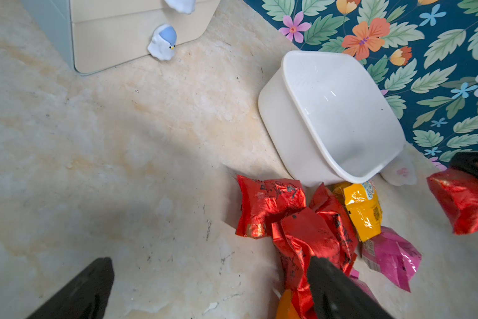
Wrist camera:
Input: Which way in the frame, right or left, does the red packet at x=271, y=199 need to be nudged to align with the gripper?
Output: Left
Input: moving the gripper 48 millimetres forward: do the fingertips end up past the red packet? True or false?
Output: False
